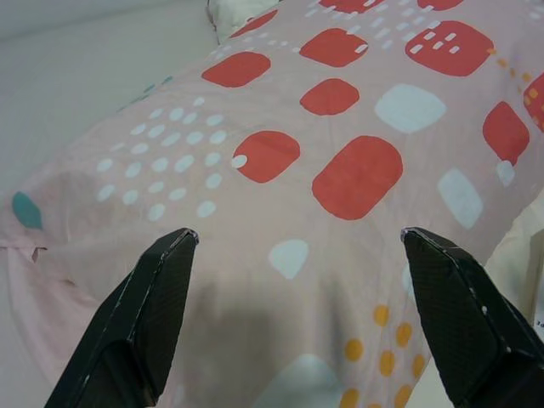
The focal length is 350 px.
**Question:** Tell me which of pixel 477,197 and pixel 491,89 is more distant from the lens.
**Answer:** pixel 491,89

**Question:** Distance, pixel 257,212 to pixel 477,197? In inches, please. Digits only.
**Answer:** 6.8

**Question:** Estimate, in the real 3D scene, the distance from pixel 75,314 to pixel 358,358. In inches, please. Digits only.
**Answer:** 10.7

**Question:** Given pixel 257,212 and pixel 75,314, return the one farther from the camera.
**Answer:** pixel 75,314

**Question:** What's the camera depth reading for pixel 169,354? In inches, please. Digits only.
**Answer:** 3.4

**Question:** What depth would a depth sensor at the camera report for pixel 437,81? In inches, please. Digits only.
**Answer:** 12.0

